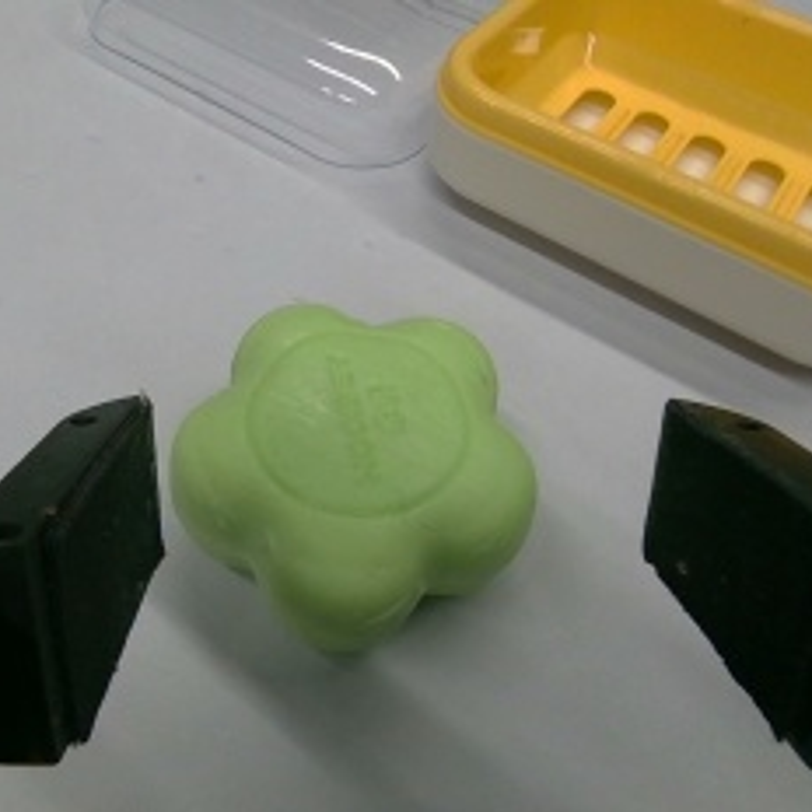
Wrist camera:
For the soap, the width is 61mm.
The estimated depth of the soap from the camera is 125mm.
